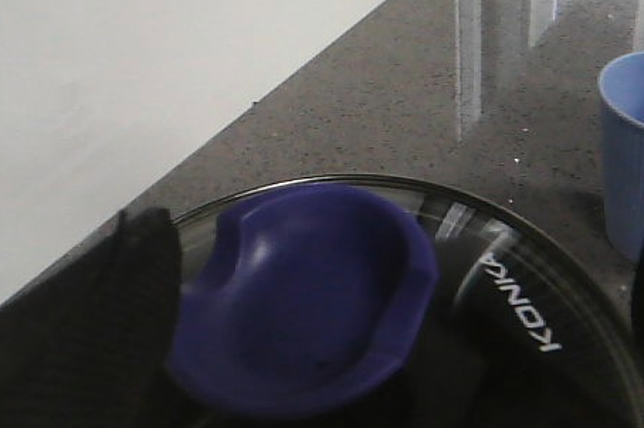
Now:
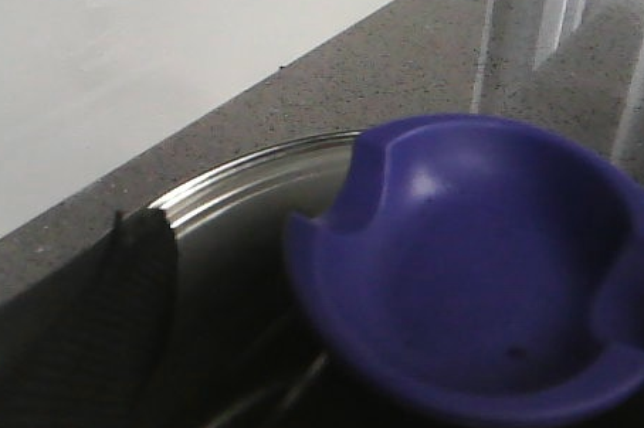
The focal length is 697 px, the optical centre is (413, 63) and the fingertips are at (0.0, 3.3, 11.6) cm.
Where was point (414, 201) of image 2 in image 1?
[261, 262]
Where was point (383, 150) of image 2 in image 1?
[239, 225]
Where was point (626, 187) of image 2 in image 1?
[411, 233]
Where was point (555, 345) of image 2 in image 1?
[346, 352]
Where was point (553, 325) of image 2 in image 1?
[349, 338]
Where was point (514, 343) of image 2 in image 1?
[320, 358]
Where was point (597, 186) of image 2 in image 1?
[393, 234]
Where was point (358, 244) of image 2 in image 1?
[218, 299]
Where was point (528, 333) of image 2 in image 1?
[332, 350]
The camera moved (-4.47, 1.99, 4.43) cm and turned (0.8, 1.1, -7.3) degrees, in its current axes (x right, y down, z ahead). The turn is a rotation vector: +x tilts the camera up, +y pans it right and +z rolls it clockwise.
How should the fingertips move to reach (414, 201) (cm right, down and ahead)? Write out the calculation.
Same point in image 1: (261, 262)
Lens distortion: small
Corrected for the turn = (261, 262) rotated by (-0.8, -1.1, 7.3) degrees = (221, 252)
Disparity in x = 221 - 414 = -193 px
Pixels from centre = 221 - 413 = -192 px
Depth = (focal length * move right - pixels from centre * move ahead) / disparity = (697 * (-4.47) - (-192) * 4.43) / (-193) = (-3115.59 - (-850.56)) / (-193) = -2265.03 / (-193) = 11.7 cm
Right of the camera = (x - centre x) * depth / focal length = (414 - 413) * 11.7 / 697 = 0.0 cm
Down from the camera = (y - centre y) * depth / focal length = (201 - 63) * 11.7 / 697 = 2.3 cm
From the fingertips = (right, down, depth) - fingertips = (0.0, 2.3, 11.7) - (0.0, 3.3, 11.6) = (0.0, -1.0, 0.1) cm
Between the fingers? yes
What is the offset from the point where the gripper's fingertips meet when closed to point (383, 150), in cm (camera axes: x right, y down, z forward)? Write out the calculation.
Same point in image 1: (239, 225)
Lens distortion: small
Corrected for the turn = (239, 225) rotated by (-0.8, -1.1, 7.3) degrees = (204, 212)
Disparity in x = 204 - 383 = -179 px
Pixels from centre = 204 - 413 = -209 px
Depth = (focal length * move right - pixels from centre * move ahead) / disparity = (697 * (-4.47) - (-209) * 4.43) / (-179) = (-3115.59 - (-925.87)) / (-179) = -2189.72 / (-179) = 12.2 cm
Right of the camera = (x - centre x) * depth / focal length = (383 - 413) * 12.2 / 697 = -0.5 cm
Down from the camera = (y - centre y) * depth / focal length = (150 - 63) * 12.2 / 697 = 1.5 cm
From the fingertips = (right, down, depth) - fingertips = (-0.5, 1.5, 12.2) - (0.0, 3.3, 11.6) = (-0.5, -1.8, 0.6) cm
Between the fingers? maybe
